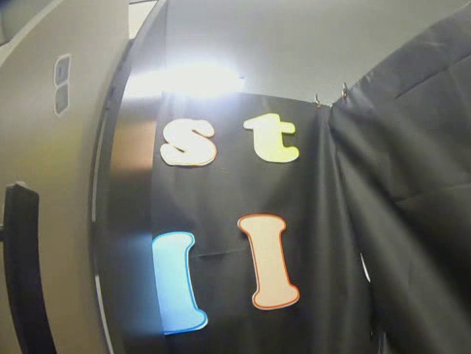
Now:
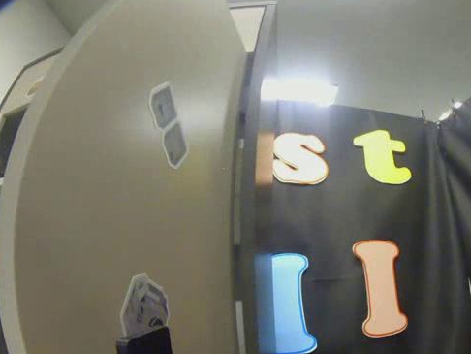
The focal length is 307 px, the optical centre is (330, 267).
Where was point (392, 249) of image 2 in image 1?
[279, 223]
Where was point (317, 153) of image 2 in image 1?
[207, 137]
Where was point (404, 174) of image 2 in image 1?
[292, 152]
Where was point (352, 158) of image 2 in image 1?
[241, 140]
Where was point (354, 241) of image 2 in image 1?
[239, 216]
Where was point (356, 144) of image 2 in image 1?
[246, 127]
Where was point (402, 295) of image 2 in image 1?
[292, 267]
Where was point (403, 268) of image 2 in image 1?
[291, 241]
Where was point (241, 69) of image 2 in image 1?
[119, 57]
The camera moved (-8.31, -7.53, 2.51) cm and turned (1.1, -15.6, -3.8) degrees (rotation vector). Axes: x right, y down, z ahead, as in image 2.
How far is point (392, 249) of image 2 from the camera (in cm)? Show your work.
Match in image 1: (279, 223)
Lens distortion: too large to triangulate
Depth ≈ 95.0 cm
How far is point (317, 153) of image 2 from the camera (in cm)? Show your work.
Match in image 1: (207, 137)
Lens distortion: too large to triangulate
Depth ≈ 96.6 cm
